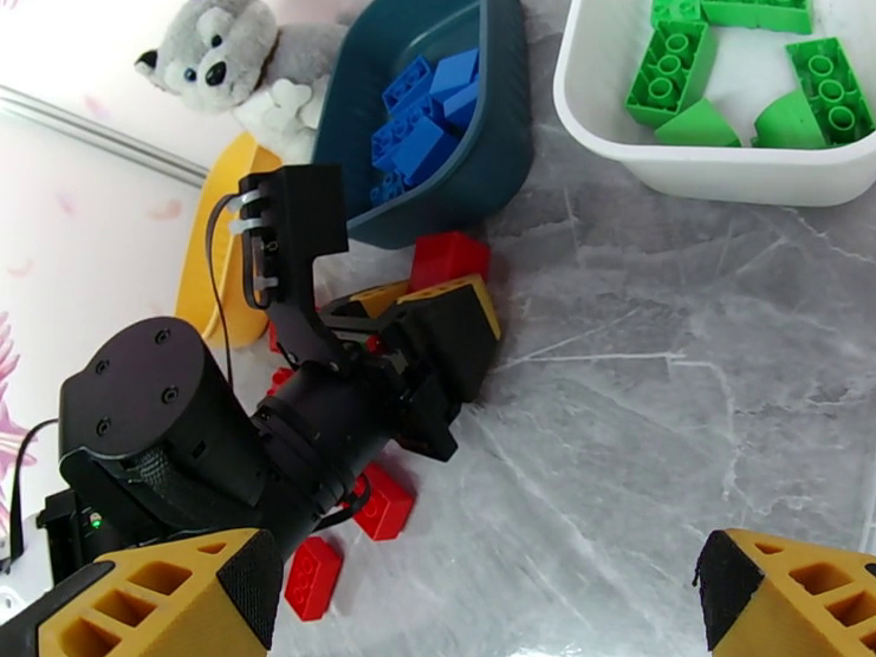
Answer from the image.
Q: Scanning this image right to left, as in Arabic, would you reach the green brick at column 773, row 2 after or before the centre?
(a) after (b) before
A: b
Q: To widen the gap between the green brick at column 773, row 2 and the red lego at column 317, row 564 by nudging only the red lego at column 317, row 564, which side of the red lego at column 317, row 564 do you touch, right or left, in the camera's view?
(a) left (b) right
A: b
Q: Were the red lego at column 317, row 564 moved across to the gripper's other side, would it appear left of the gripper in the image?
(a) yes (b) no
A: b
